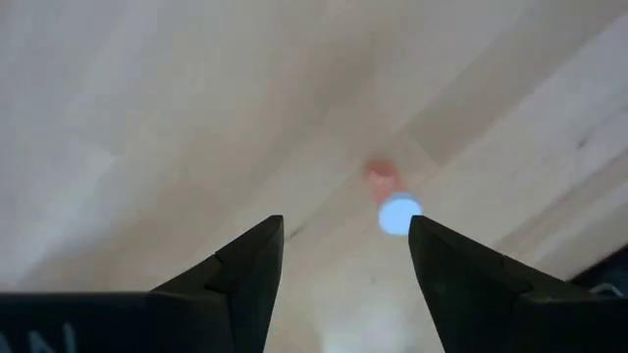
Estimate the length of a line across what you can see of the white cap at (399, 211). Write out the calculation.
Physical span ≈ 2.7 cm
Endpoints: (386, 231), (411, 194)
Apparent span = √((411 - 386)² + (231 - 194)²) = 45 px
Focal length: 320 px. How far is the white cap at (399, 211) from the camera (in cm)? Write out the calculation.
Distance = focal length × physical span / apparent span = 320 × 2.7 / 45 = 19.2 cm
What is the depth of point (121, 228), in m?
0.259
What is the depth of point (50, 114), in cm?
21.6
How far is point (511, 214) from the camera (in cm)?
26.2
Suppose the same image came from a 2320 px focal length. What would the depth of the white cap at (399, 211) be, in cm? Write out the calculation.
Distance = focal length × physical span / apparent span = 2320 × 2.7 / 45 = 139.2 cm
